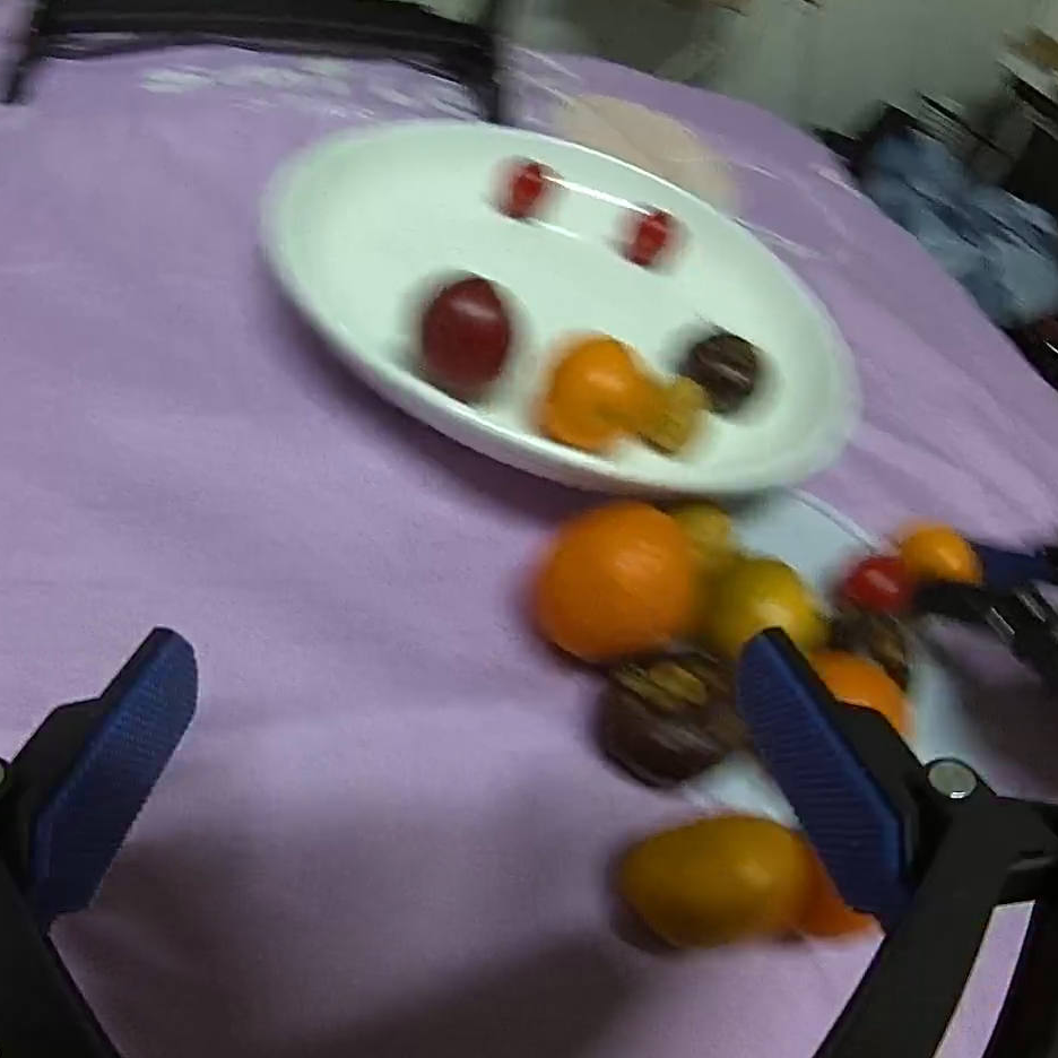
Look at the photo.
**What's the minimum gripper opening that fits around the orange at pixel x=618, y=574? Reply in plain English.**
My estimate is 4.4 centimeters.

